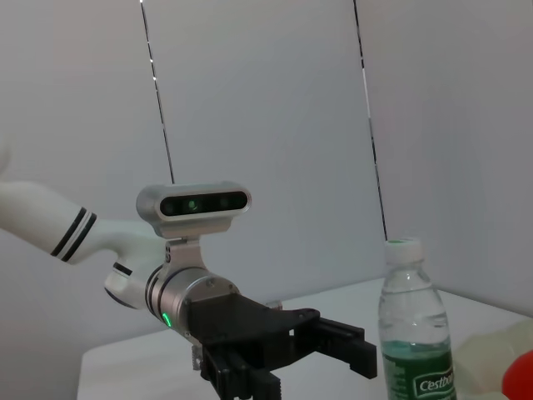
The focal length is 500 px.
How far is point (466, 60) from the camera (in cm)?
74.6
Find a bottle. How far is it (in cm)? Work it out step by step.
Position in the image: (413, 320)
Edge pixels: (379, 324), (446, 317)
Span in pixels = √((446 − 379)² + (324 − 317)²) = 67 px
True span ≈ 5.7 cm
Depth = focal length × true span ÷ span in pixels = 500 × 5.7 ÷ 67 = 42.5 cm
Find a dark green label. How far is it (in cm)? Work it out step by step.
Position in the image: (426, 378)
Edge pixels: (386, 378), (453, 375)
Span in pixels = √((453 − 386)² + (378 − 375)²) = 67 px
True span ≈ 5.5 cm
Depth = focal length × true span ÷ span in pixels = 500 × 5.5 ÷ 67 = 41.0 cm
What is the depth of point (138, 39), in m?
0.871
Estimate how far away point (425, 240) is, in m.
0.914
